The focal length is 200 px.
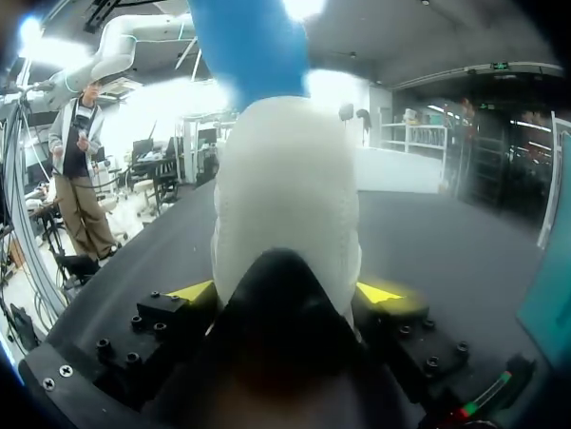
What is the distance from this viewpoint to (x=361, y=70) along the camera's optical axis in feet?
12.841

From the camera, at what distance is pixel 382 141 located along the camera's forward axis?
461.2 cm

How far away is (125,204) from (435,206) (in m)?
3.996

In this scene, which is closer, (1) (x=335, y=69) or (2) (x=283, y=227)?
(2) (x=283, y=227)

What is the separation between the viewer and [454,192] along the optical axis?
252.5 cm

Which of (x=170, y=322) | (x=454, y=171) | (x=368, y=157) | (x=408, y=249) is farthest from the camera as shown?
(x=454, y=171)

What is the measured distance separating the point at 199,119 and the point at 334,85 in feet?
12.660

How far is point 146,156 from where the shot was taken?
1649 mm

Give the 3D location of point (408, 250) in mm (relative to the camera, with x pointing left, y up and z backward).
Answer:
(-136, -40, -191)

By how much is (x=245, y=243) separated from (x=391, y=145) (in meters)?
5.429

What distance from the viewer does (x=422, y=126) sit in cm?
289.1

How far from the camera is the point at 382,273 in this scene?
0.518 ft

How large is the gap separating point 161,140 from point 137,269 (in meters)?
4.998

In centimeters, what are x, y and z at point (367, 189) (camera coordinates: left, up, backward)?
(-19.2, 5.8, -44.3)

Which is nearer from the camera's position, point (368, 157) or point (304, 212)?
point (304, 212)

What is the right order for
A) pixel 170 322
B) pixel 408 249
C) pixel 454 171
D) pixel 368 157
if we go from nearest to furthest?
pixel 170 322 < pixel 408 249 < pixel 368 157 < pixel 454 171

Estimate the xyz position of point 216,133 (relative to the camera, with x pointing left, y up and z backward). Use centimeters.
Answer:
(134.9, 156.7, -351.5)

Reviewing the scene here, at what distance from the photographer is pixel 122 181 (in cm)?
369.2

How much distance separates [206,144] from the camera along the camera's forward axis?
3.714 m

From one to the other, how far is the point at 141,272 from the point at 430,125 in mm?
4057

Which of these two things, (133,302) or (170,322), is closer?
(170,322)

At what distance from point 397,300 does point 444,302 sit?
0.087 m

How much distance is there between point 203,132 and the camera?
351.0 cm
